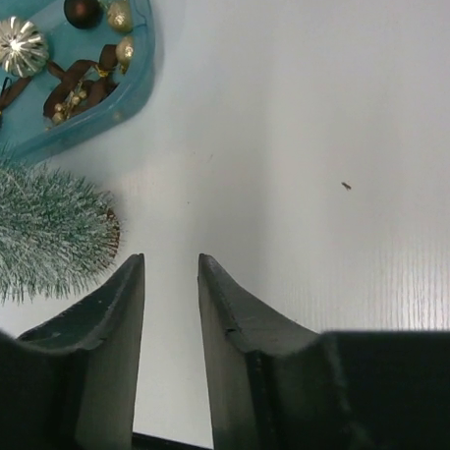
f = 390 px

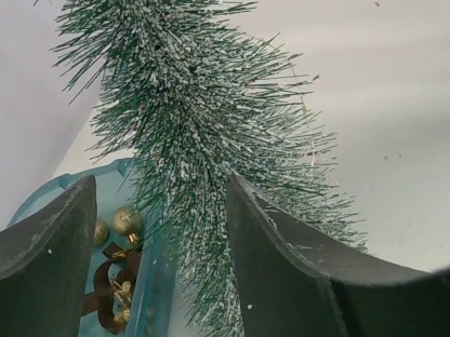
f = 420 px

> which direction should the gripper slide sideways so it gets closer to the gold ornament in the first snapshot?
left
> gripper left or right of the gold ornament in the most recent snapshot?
right
